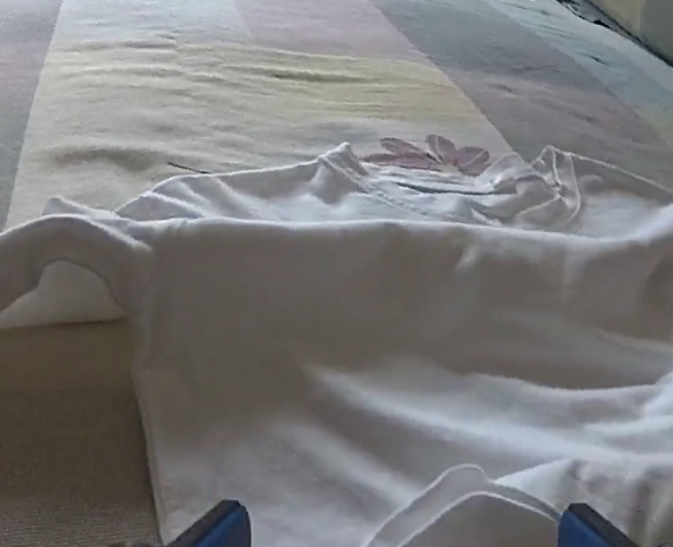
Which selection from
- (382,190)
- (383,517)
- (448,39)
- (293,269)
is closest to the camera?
(383,517)

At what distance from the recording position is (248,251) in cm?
26.0

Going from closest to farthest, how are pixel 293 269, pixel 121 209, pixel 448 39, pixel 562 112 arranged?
pixel 293 269
pixel 121 209
pixel 562 112
pixel 448 39

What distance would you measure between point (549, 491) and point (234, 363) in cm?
12.3

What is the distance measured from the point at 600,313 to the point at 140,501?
24.0 cm

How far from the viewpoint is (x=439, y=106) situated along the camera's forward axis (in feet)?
1.730

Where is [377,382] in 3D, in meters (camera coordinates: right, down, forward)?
(0.016, 0.044, 0.265)

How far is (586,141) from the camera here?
553mm

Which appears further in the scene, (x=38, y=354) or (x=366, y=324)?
(x=366, y=324)

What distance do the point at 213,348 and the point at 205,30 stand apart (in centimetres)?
39.6

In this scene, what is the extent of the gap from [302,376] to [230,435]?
3.9 cm

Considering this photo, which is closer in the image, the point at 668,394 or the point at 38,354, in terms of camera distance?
the point at 38,354

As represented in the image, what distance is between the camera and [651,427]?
26.8 centimetres

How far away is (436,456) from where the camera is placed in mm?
242

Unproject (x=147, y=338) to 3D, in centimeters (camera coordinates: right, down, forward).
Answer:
(-6.9, 2.2, 23.6)

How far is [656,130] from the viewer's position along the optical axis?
0.651 m

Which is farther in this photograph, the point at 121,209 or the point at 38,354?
the point at 121,209

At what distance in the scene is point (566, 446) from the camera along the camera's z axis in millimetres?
259

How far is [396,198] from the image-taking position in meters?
0.392

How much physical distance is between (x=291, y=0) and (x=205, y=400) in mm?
575

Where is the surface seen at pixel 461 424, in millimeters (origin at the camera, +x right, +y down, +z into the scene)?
(49, 60, 256)

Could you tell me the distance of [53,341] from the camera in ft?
0.805

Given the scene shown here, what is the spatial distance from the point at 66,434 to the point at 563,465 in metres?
0.175
